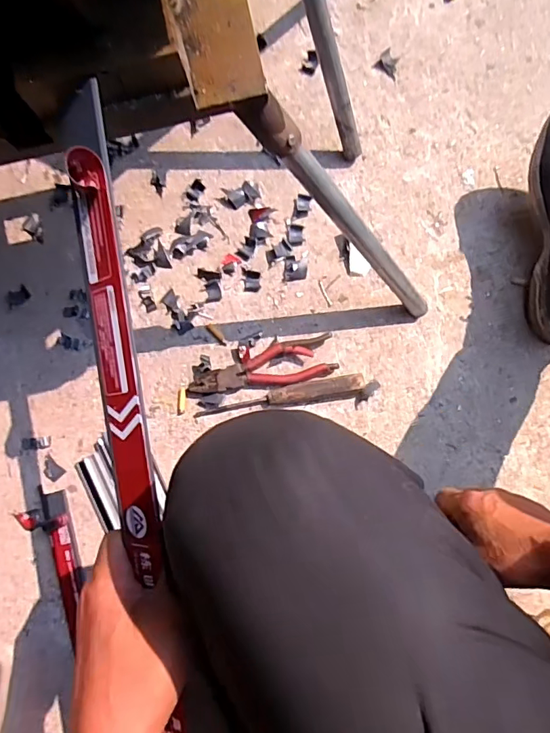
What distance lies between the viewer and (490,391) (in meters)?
0.65

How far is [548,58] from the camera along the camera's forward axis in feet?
2.22

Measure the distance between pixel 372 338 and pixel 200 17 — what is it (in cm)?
41.2

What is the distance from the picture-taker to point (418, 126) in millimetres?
685

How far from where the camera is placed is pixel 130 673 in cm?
28.2

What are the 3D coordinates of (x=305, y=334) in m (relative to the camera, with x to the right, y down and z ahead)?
(0.040, -0.043, 0.666)

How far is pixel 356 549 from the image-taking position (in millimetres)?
207

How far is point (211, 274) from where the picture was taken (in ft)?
2.25

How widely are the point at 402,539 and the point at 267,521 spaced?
0.06 meters

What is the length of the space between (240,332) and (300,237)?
0.15 meters

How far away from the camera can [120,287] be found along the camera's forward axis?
12.87 inches

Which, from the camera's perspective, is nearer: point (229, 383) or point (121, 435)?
point (121, 435)

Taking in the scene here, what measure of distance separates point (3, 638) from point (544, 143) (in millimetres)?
900

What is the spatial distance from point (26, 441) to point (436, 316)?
0.58 meters

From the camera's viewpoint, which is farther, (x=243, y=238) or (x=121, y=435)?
(x=243, y=238)

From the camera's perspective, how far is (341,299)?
0.67 metres

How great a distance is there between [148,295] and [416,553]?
0.55 metres

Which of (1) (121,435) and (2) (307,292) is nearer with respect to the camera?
(1) (121,435)

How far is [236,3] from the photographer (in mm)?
384

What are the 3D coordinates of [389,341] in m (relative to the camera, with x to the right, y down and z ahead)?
(0.153, -0.034, 0.664)

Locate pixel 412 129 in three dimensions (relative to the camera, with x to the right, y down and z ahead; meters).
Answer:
(0.189, -0.327, 0.685)
